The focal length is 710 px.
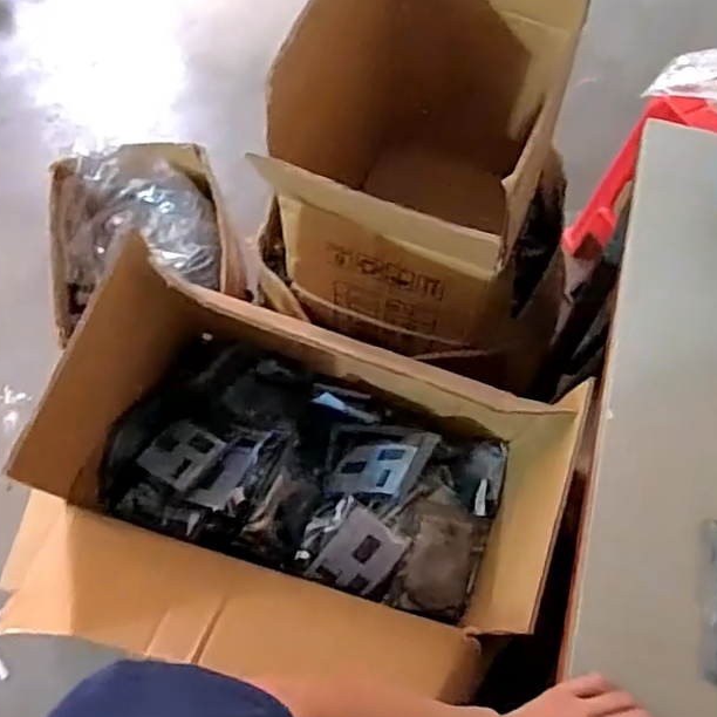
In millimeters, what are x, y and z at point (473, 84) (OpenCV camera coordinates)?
(195, -448, 1191)

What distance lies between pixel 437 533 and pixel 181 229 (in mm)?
759

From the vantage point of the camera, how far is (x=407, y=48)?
3.968 feet

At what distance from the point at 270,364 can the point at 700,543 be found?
2.016 feet

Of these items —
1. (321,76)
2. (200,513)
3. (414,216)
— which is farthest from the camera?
(321,76)

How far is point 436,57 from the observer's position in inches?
47.25

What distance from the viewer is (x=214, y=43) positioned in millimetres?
2155

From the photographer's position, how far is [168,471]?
0.94 metres

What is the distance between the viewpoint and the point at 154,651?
2.271ft

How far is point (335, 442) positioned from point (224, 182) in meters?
1.27

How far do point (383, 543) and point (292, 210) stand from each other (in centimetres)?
46.9

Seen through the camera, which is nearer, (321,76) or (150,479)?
(150,479)

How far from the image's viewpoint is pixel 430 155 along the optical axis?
1.26 m

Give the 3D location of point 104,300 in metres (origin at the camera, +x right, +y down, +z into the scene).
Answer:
(-0.255, -0.057, 0.746)

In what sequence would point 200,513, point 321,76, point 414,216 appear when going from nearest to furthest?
point 414,216 → point 200,513 → point 321,76

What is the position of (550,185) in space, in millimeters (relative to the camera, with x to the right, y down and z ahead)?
(346, -304, 1266)

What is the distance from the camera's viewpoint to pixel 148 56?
7.291ft

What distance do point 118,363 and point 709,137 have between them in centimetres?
72.8

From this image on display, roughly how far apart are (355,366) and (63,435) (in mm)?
403

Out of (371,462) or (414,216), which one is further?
(371,462)

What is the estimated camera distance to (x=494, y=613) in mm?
796

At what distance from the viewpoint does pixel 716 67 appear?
69.2cm
